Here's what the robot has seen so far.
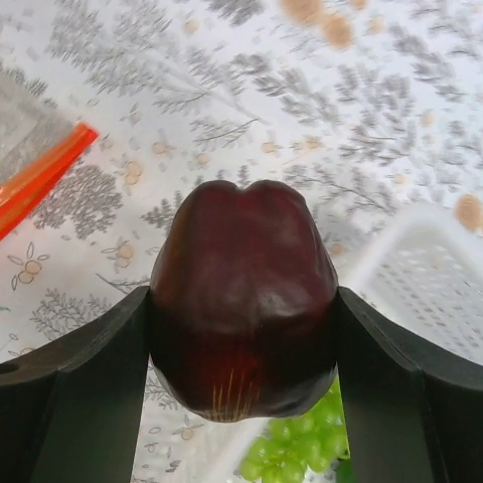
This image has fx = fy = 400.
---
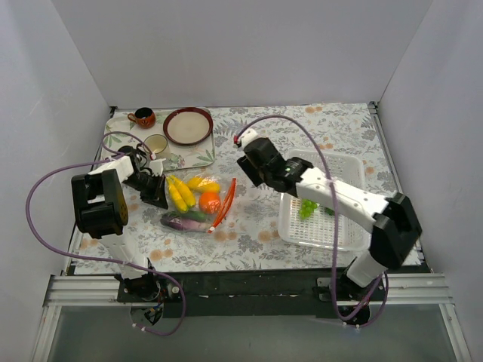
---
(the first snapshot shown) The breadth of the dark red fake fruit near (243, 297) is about 0.06 m.
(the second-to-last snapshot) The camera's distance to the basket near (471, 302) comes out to 0.30 m.
